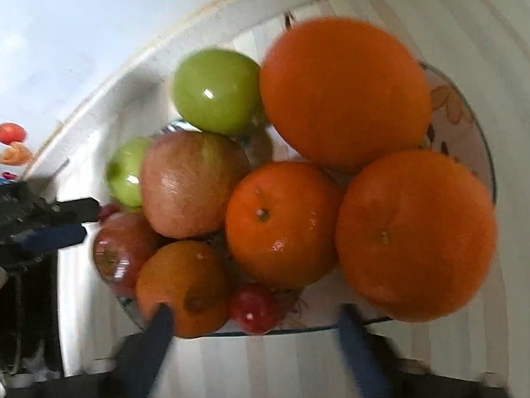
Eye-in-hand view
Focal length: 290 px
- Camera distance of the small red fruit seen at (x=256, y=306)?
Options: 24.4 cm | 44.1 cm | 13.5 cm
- 13.5 cm
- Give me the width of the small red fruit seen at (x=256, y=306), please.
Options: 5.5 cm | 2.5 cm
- 2.5 cm
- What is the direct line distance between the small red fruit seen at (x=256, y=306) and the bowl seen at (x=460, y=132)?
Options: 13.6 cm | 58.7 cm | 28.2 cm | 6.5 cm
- 13.6 cm
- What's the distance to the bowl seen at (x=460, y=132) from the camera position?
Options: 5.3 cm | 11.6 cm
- 11.6 cm
